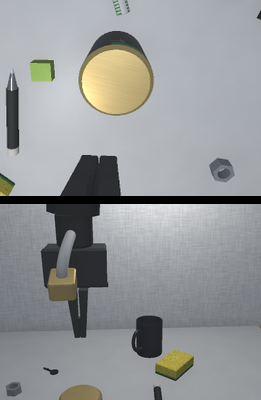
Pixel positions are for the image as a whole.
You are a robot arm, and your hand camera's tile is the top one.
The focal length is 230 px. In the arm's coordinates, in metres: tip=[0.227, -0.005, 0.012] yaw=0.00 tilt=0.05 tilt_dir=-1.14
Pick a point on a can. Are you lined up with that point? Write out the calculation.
Can: pixel (116, 75)
Where the gripper would land: (108, 86)
Offset right in the picture ≈ 0.007 m
Offset up in the picture ≈ 0.012 m
Picture right, in the arm's axes = (cos(yaw), sin(yaw)) = (cos(0.00), sin(0.00)) = (1.000, 0.000)
Picture up, in the arm's axes = (-sin(yaw), cos(yaw)) = (0.000, 1.000)
Move = offset right · picture right + offset up · picture up = 0.007 · (1.000, 0.000) + 0.012 · (0.000, 1.000) = (0.007, 0.012) m
Goal = tip + move = (0.227, -0.005) + (0.007, 0.012) = (0.234, 0.007) m
Length of the move = √(0.007² + 0.012²) = 0.014 m
Lined up (within 0.02 m)? 0.014 < 0.02, so yes
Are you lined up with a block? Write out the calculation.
Block: pixel (42, 70)
Where the gripper would land: (108, 86)
Offset right in the picture ≈ -0.094 m
Offset up in the picture ≈ -0.014 m, ignoring height (the point only appears above the landing spot because of the viewpoint)
Picture right, in the arm's axes = (cos(yaw), sin(yaw)) = (cos(0.00), sin(0.00)) = (1.000, 0.000)
Picture up, in the arm's axes = (-sin(yaw), cos(yaw)) = (0.000, 1.000)
Move = offset right · picture right + offset up · picture up = -0.094 · (1.000, 0.000) + (-0.014) · (0.000, 1.000) = (-0.094, -0.014) m
Goal = tip + move = (0.227, -0.005) + (-0.094, -0.014) = (0.133, -0.019) m
Length of the move = √((-0.094)² + (-0.014)²) = 0.095 m
Lined up (within 0.02 m)? 0.095 ≥ 0.02, so no
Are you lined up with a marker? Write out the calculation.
Marker: pixel (12, 116)
Where the gripper would land: (108, 86)
Offset right in the picture ≈ -0.144 m
Offset up in the picture ≈ -0.085 m
Picture right, in the arm's axes = (cos(yaw), sin(yaw)) = (cos(0.00), sin(0.00)) = (1.000, 0.000)
Picture up, in the arm's axes = (-sin(yaw), cos(yaw)) = (0.000, 1.000)
Move = offset right · picture right + offset up · picture up = -0.144 · (1.000, 0.000) + (-0.085) · (0.000, 1.000) = (-0.144, -0.085) m
Goal = tip + move = (0.227, -0.005) + (-0.144, -0.085) = (0.083, -0.090) m
Length of the move = √((-0.144)² + (-0.085)²) = 0.167 m
Lined up (within 0.02 m)? 0.167 ≥ 0.02, so no
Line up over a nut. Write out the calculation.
Nut: pixel (223, 173)
Where the gripper would land: (108, 86)
Offset right in the picture ≈ 0.188 m
Offset up in the picture ≈ -0.192 m
Picture right, in the arm's axes = (cos(yaw), sin(yaw)) = (cos(0.00), sin(0.00)) = (1.000, 0.000)
Picture up, in the arm's axes = (-sin(yaw), cos(yaw)) = (0.000, 1.000)
Move = offset right · picture right + offset up · picture up = 0.188 · (1.000, 0.000) + (-0.192) · (0.000, 1.000) = (0.188, -0.192) m
Goal = tip + move = (0.227, -0.005) + (0.188, -0.192) = (0.415, -0.197) m
Length of the move = √(0.188² + (-0.192)²) = 0.269 m
Lined up already (within 0.02 m)? 0.269 ≥ 0.02, so no
